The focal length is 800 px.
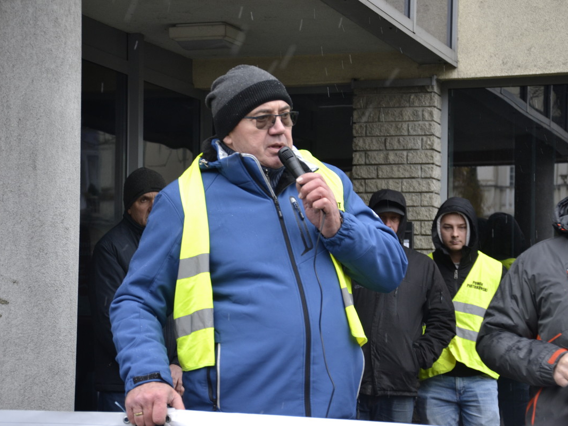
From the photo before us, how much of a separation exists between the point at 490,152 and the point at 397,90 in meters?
1.15

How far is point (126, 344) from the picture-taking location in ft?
8.55

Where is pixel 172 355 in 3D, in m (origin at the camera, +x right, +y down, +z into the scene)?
(-0.66, 0.84, 4.74)

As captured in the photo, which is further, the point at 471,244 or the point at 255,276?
the point at 471,244

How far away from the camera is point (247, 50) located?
804 centimetres

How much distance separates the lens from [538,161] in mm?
8036

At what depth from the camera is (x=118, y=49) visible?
735 cm

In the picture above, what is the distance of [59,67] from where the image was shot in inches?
156

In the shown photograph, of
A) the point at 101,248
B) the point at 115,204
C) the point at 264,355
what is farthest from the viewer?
the point at 115,204

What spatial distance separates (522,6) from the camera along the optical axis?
7770 millimetres

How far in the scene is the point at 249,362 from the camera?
262 cm

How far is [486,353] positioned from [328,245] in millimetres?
1147

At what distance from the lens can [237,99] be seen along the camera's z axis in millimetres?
2886

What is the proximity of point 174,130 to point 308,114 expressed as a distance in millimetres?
1475

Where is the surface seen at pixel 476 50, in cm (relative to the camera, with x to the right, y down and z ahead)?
(189, -159, 793)

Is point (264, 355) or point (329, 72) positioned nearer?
point (264, 355)

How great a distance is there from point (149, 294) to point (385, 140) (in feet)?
18.4

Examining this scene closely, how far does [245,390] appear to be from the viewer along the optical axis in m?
2.63

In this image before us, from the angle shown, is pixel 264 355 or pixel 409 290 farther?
pixel 409 290

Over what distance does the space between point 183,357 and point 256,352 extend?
25 centimetres

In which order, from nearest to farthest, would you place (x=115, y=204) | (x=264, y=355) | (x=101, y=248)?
(x=264, y=355) → (x=101, y=248) → (x=115, y=204)

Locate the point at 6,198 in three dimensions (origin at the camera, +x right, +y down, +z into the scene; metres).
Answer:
(-1.34, -0.07, 3.87)

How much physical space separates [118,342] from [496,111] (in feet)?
20.7
